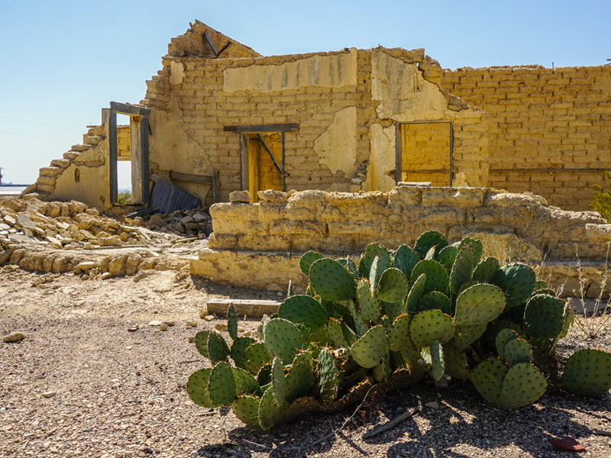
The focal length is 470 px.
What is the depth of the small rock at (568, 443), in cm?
194.1
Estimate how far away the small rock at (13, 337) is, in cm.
400.4
